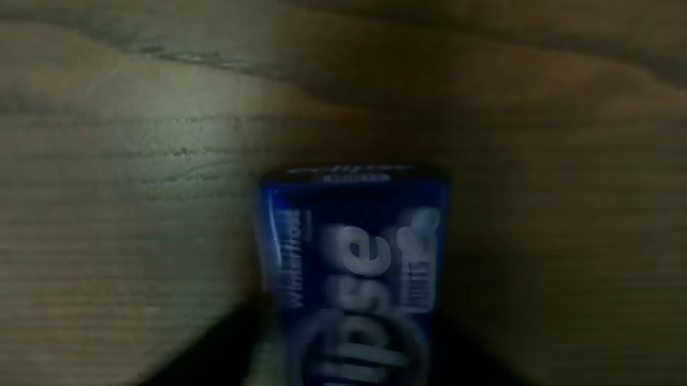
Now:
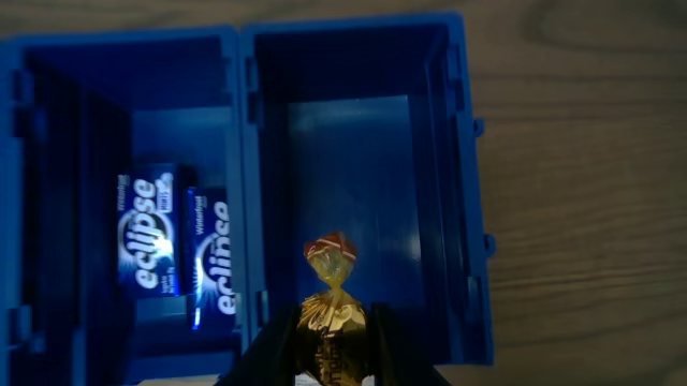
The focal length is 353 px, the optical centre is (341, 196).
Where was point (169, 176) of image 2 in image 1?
moved
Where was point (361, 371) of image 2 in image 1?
on the gripper
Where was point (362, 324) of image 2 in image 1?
on the gripper
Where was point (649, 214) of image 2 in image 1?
out of view
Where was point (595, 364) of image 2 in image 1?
out of view
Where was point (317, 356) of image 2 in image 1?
on the gripper
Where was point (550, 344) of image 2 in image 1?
out of view
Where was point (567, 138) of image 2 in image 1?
out of view
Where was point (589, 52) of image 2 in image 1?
out of view
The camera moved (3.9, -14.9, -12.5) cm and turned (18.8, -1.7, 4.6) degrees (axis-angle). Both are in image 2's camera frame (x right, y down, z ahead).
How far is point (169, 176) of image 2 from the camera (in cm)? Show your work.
Same point in image 1: it moved, so can't triangulate
Estimated depth ≈ 20.1 cm
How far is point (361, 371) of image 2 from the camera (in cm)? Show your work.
Same point in image 1: it moves with the camera, so can't triangulate
Estimated depth ≈ 7.9 cm
